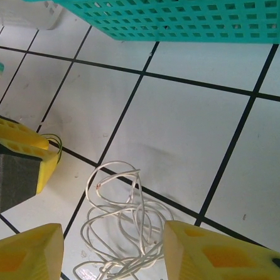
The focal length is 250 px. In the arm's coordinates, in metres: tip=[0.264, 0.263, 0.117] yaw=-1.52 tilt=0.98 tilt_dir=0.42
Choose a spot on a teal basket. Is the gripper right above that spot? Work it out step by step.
Teal basket: pixel (188, 16)
Spot straight below the gripper: (183, 243)
Offset right in the image ≈ 0.040 m
Offset up in the image ≈ 0.146 m
Image right, in the arm's axes = (cos(yaw), sin(yaw)) = (cos(-1.52), sin(-1.52)) = (0.051, -0.999)
Image up, in the arm's axes = (-sin(yaw), cos(yaw)) = (0.999, 0.051)
Move = offset right × image right + offset up × image up = 0.040 × (0.051, -0.999) + 0.146 × (0.999, 0.051) = (0.148, -0.033) m
Target = tip + move = (0.264, 0.263) + (0.148, -0.033) = (0.412, 0.230) m
Distance to move = √(0.148² + (-0.033)²) = 0.152 m
Lined up (within 0.02 m)? 0.152 ≥ 0.02, so no
